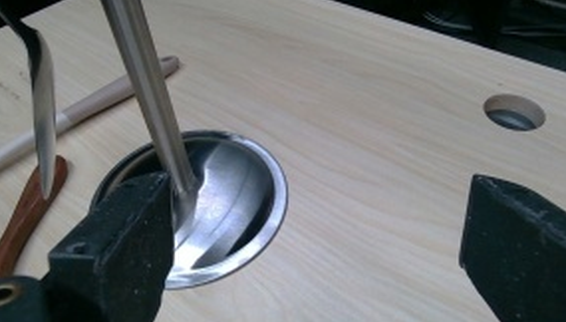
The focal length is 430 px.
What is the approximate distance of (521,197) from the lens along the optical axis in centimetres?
8.4

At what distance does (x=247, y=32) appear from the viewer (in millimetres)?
489

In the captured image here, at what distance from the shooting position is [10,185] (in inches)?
13.49

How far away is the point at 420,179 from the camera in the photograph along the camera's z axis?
12.92 inches

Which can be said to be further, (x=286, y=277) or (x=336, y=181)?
(x=336, y=181)

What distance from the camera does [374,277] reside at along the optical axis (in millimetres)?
275

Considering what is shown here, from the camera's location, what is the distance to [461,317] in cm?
25.4

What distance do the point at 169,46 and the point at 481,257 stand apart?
44.5 cm

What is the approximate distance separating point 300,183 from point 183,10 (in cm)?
31.8

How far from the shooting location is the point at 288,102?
400mm

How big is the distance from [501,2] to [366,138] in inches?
46.09

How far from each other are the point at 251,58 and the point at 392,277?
0.275 m

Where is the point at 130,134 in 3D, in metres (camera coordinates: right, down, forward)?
(-0.135, -0.024, 0.379)

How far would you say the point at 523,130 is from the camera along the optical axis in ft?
1.212

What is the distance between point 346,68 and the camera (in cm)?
43.3

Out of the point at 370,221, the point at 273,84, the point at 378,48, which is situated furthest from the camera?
the point at 378,48

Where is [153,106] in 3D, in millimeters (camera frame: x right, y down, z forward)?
(-75, -32, 249)

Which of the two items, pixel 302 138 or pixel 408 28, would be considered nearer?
pixel 302 138

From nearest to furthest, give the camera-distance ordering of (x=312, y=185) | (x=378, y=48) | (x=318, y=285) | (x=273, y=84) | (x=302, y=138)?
(x=318, y=285) → (x=312, y=185) → (x=302, y=138) → (x=273, y=84) → (x=378, y=48)

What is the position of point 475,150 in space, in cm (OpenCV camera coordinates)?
(15.4, -0.9, 34.7)

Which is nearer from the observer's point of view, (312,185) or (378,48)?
(312,185)

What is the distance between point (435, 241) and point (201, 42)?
12.94 inches

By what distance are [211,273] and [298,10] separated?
0.355m
